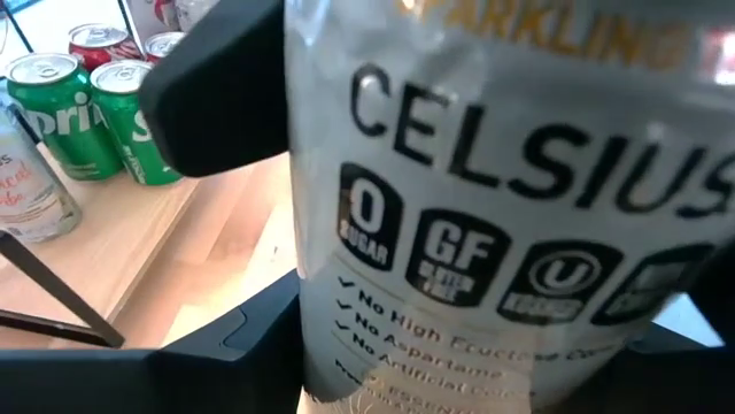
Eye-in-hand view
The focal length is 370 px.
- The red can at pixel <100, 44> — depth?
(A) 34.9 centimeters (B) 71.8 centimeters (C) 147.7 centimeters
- A
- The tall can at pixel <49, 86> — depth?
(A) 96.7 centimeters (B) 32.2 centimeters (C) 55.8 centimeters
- B
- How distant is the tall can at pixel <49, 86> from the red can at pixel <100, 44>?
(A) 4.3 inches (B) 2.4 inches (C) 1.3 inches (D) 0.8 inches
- B
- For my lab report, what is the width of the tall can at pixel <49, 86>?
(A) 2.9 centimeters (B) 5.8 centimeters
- B
